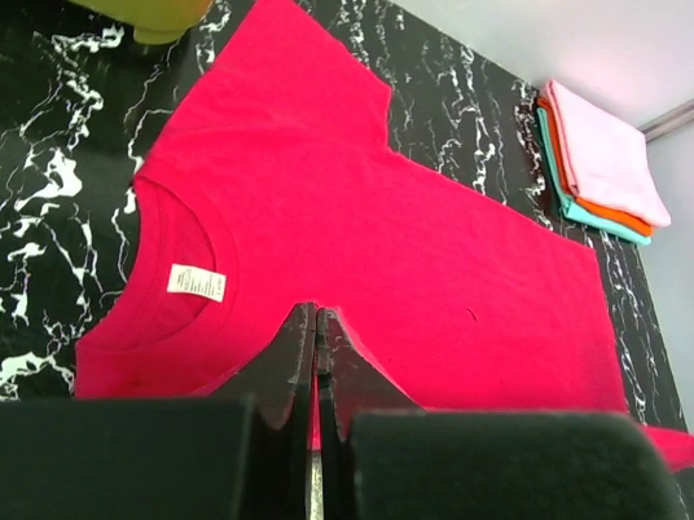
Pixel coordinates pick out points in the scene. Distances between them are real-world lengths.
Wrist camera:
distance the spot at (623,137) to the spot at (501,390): 58 cm
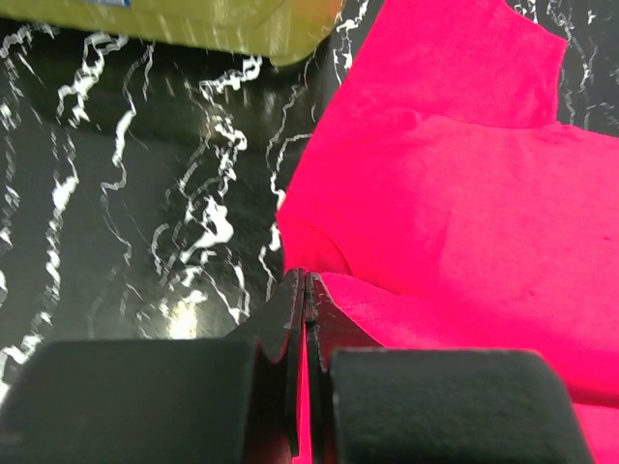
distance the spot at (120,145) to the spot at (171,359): 33 cm
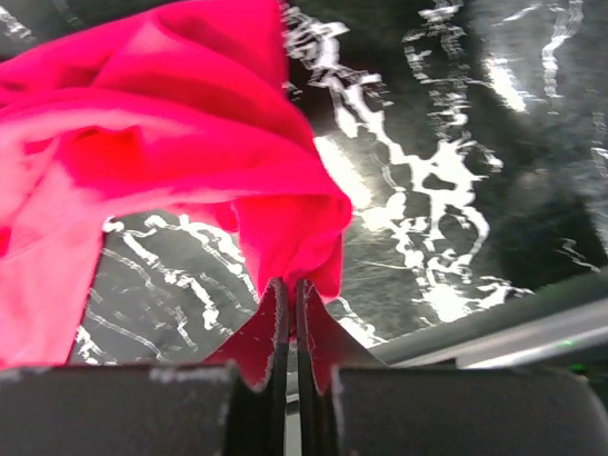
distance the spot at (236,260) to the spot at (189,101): 12 cm
